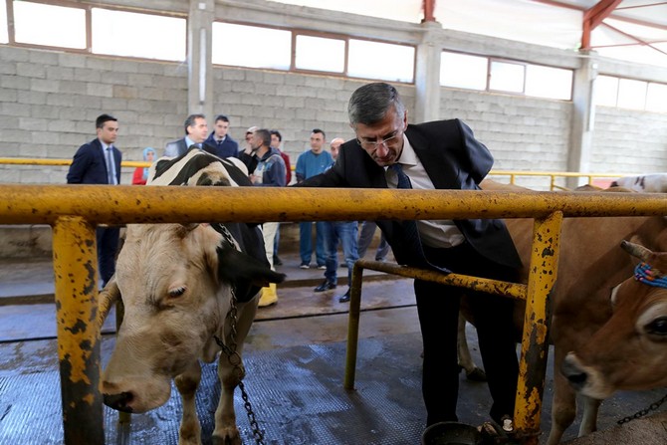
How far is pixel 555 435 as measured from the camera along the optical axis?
2332mm

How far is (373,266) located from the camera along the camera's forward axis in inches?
98.5

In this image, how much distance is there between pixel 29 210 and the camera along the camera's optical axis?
83 cm

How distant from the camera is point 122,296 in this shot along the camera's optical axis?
1807mm

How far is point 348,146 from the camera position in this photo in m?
2.19

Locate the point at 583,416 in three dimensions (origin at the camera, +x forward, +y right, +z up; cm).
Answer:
(259, 135, -104)

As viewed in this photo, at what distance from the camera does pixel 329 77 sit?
10.7m

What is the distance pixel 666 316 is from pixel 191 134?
15.1 ft

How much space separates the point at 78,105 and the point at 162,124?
1.48 metres

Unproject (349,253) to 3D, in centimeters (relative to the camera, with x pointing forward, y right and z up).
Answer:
(596, 20, -38)

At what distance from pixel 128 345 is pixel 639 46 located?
1711cm

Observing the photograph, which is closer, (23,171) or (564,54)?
(23,171)

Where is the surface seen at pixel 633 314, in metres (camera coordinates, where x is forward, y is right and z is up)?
(1.67, 1.04, -0.32)

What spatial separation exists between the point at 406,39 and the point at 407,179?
10.2m

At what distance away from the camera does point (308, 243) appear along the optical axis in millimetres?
6820

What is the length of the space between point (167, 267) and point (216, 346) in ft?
2.43

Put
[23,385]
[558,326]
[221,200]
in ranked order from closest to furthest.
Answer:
[221,200] → [558,326] → [23,385]

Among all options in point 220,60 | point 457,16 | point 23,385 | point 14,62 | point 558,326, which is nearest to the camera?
point 558,326

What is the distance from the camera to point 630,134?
14680 millimetres

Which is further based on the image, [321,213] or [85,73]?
[85,73]

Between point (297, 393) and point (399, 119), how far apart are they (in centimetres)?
184

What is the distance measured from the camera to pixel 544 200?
1294 mm

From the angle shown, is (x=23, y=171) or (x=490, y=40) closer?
(x=23, y=171)
